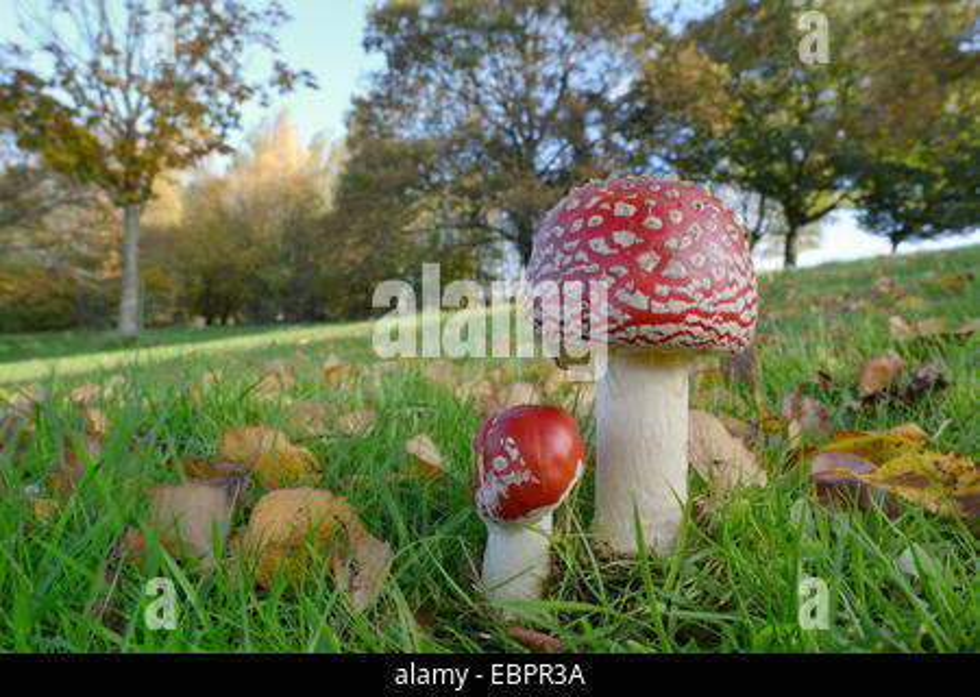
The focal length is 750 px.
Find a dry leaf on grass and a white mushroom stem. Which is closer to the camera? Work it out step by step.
Dry leaf on grass: pixel (312, 539), depth: about 25.2 cm
White mushroom stem: pixel (641, 449), depth: about 28.3 cm
Depths: 25.2 < 28.3
Closer to the camera: dry leaf on grass
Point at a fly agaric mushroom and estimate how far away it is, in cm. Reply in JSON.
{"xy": [643, 329], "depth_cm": 25.1}
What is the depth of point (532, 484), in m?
0.239
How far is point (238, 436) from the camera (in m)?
0.332
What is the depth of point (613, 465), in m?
0.283
